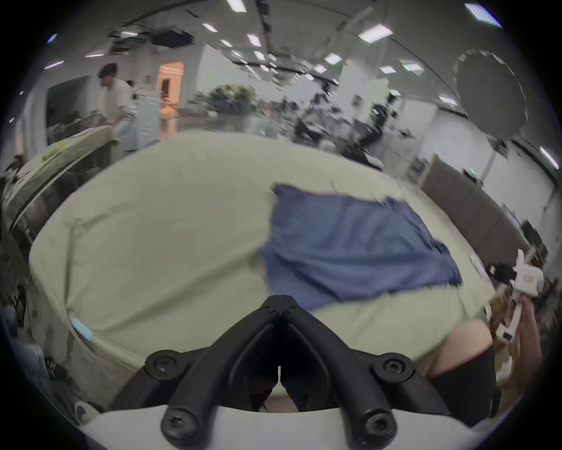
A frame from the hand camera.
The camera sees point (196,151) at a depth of 23.2 in.
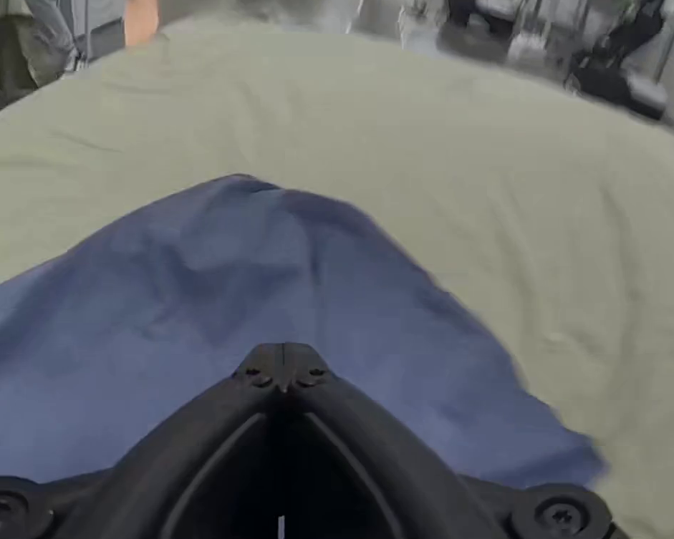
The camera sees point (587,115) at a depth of 31.4 in.
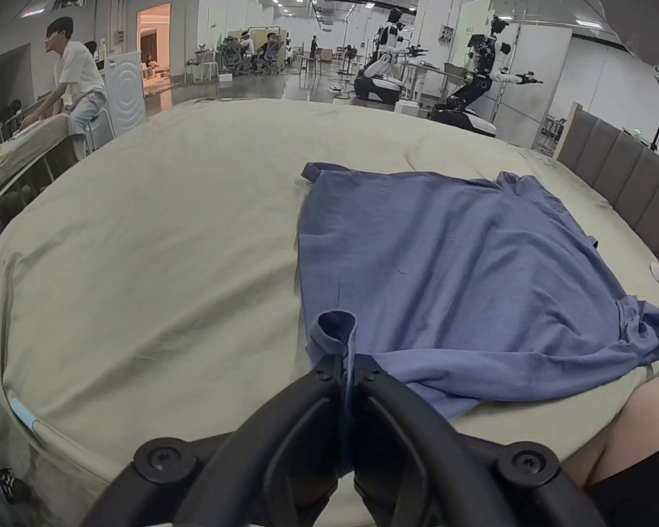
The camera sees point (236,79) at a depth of 182.7 in.
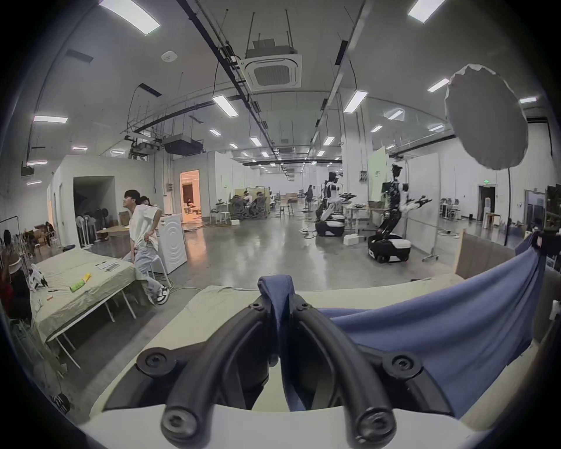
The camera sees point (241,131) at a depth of 294.3 in.
